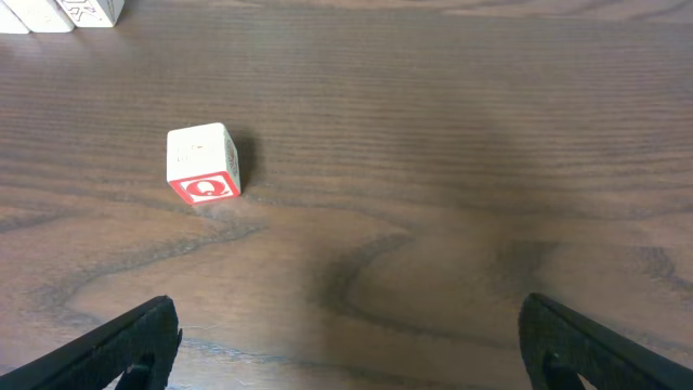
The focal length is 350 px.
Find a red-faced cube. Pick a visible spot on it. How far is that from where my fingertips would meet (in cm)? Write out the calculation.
Where the fingertips would meet: at (342, 322), depth ≈ 9.5 cm
Red-faced cube: at (203, 163), depth ≈ 17.6 cm
Forward = object depth − fingertip depth = 17.6 − 9.5 = 8.1 cm
Right of the fingertips ≈ -7.0 cm
Down from the fingertips ≈ -5.0 cm
Straight-line distance = √(forward² + right² + down²) = √(8.1² + (-7.0)² + (-5.0)²) = 11.8 cm
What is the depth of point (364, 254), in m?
0.185
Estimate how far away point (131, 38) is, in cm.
25.5
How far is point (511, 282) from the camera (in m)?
0.178
